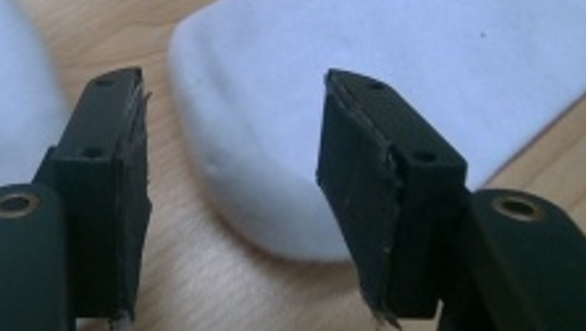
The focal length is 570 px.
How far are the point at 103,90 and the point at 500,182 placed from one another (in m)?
0.10

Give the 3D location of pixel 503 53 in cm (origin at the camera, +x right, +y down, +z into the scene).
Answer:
(5.8, -3.2, 17.0)

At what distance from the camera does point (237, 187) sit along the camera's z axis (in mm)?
138

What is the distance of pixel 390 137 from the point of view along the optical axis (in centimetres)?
8.5

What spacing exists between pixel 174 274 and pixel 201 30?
0.07 m

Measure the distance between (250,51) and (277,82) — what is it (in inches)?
0.52

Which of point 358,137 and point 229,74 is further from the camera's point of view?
point 229,74

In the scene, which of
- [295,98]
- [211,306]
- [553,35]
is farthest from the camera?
[553,35]

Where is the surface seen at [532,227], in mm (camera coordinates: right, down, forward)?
(28, 7, 75)

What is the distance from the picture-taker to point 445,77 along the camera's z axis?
16.4 centimetres

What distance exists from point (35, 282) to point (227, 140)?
0.09m

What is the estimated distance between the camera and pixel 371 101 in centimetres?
9.8

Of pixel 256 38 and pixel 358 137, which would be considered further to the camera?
pixel 256 38

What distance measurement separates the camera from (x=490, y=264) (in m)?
0.07

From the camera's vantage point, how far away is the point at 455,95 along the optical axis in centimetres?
16.1

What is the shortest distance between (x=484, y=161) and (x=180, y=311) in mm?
84

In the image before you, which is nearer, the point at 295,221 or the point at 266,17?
the point at 295,221

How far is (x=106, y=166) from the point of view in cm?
7.5

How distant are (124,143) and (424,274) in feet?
0.15

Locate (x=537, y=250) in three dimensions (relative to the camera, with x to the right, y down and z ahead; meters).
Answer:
(0.027, 0.010, 0.071)

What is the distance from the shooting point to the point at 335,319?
0.13 m

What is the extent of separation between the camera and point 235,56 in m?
0.16

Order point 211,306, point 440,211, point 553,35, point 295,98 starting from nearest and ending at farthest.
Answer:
point 440,211 → point 211,306 → point 295,98 → point 553,35
